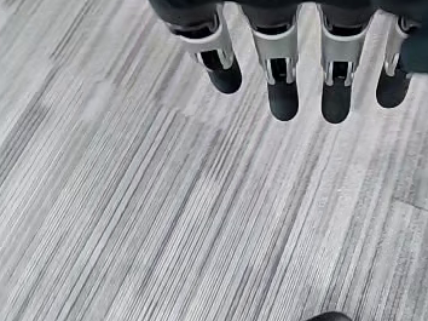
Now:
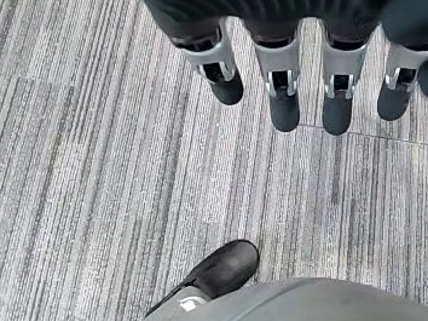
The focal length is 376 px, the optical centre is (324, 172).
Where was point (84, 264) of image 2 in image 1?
[193, 296]
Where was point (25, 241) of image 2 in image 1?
[149, 261]
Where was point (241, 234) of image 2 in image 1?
[340, 305]
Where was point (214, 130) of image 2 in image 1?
[335, 194]
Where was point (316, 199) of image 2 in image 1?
[419, 287]
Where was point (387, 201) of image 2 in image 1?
out of view
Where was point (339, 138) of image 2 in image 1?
out of view
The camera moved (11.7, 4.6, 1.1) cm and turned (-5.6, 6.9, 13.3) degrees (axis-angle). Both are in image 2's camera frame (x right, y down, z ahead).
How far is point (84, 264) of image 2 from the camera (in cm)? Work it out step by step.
Match in image 1: (193, 296)
Lens distortion: small
Without the rotation = (193, 296) rotated by (5.6, -6.9, -13.3) degrees = (174, 293)
Disparity in x = 174 - 84 = 90 px
Pixels from centre = 174 - 324 = -150 px
Depth = (focal length × move right - pixels from centre × move ahead) / disparity = (376 × 11.7 - (-150) × 1.1) / 90 = (4399.2 - (-165)) / 90 = 4564.2 / 90 = 50.7 cm
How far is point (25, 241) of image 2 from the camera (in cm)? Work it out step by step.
Match in image 1: (149, 261)
Lens distortion: small
Without the rotation = (149, 261) rotated by (5.6, -6.9, -13.3) degrees = (119, 272)
Disparity in x = 119 - 25 = 94 px
Pixels from centre = 119 - 324 = -205 px
Depth = (focal length × move right - pixels from centre × move ahead) / disparity = (376 × 11.7 - (-205) × 1.1) / 94 = (4399.2 - (-225.5)) / 94 = 4624.7 / 94 = 49.2 cm
